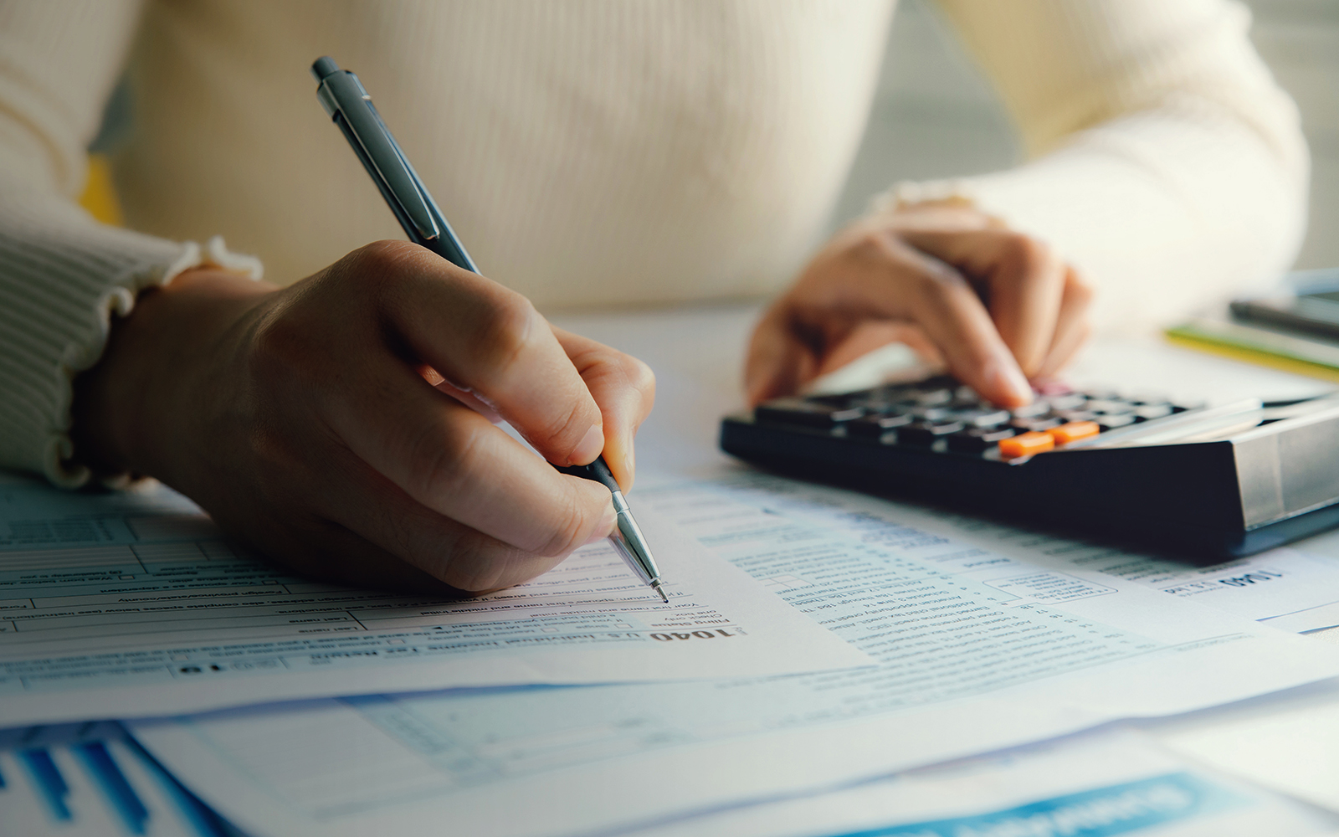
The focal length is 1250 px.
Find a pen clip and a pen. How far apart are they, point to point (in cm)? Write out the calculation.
Pen clip: at (375, 146), depth ≈ 25.9 cm
Pen: at (448, 245), depth ≈ 25.6 cm
Offset across the image ≈ 2.6 cm
Depth offset = 25.9 - 25.6 = 0.3 cm
Total distance = √(offset across the image² + depth offset²) = √(2.6² + 0.3²) = 2.6 cm
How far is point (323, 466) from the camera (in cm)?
22.8
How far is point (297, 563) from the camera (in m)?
0.24
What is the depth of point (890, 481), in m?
0.31
